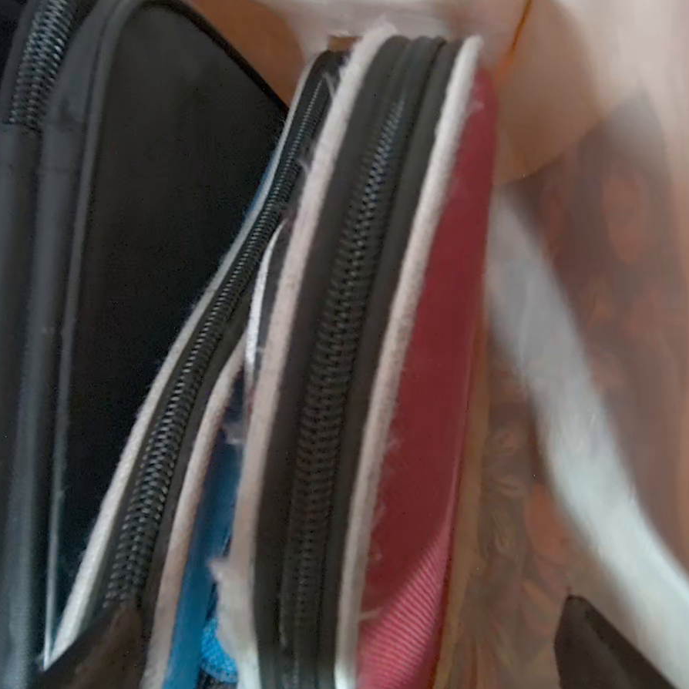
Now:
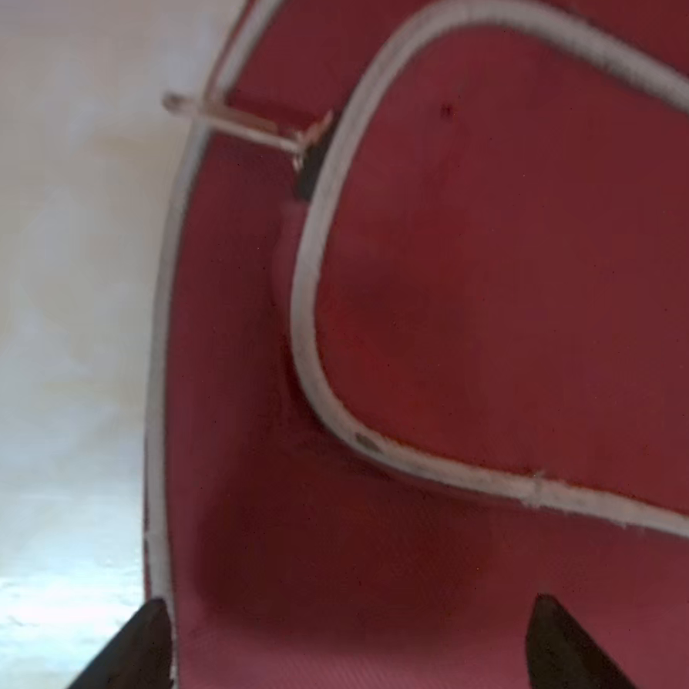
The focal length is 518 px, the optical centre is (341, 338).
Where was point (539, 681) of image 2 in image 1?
on the gripper
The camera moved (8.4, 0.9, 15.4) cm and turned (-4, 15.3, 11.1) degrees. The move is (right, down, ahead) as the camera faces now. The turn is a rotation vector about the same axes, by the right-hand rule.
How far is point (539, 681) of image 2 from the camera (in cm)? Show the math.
Same point in image 1: it moves with the camera, so can't triangulate
Depth by eye ≈ 9.0 cm
